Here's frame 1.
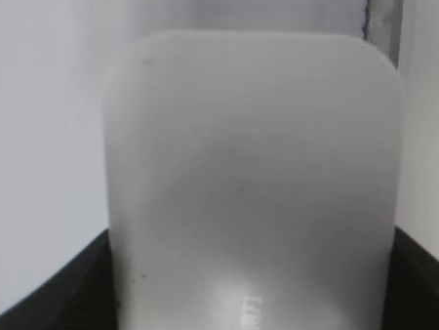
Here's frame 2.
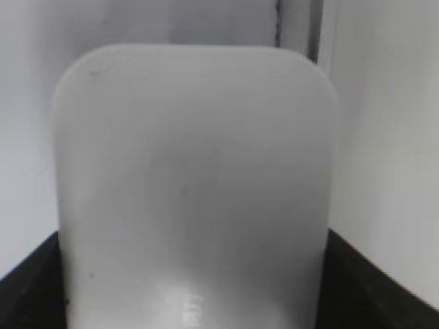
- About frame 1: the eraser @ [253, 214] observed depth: 10.4 cm.
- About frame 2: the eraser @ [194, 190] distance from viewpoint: 9.8 cm.
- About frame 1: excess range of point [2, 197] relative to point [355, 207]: 11.6 cm.
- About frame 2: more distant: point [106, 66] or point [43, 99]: Point [43, 99].
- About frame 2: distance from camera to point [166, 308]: 10.4 cm.
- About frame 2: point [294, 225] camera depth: 10.2 cm.
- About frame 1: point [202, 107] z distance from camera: 9.6 cm.
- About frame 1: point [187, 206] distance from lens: 10.3 cm.
